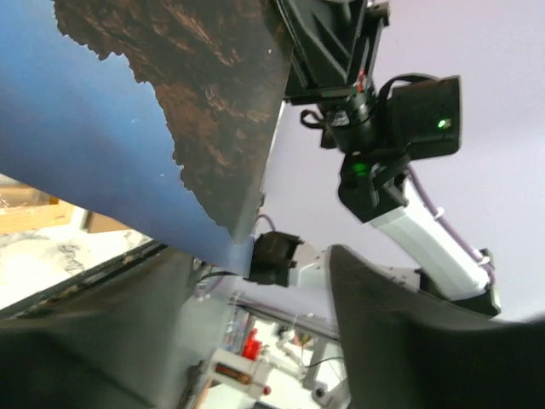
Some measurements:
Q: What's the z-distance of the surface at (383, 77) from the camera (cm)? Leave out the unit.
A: 75.6
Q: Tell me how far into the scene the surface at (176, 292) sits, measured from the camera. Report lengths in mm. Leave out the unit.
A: 127
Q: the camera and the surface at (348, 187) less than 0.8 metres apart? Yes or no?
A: yes
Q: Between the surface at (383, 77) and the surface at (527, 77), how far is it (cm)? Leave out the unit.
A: 28.9
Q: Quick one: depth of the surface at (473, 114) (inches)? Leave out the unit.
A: 28.2
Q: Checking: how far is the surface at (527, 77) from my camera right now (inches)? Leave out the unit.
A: 27.1
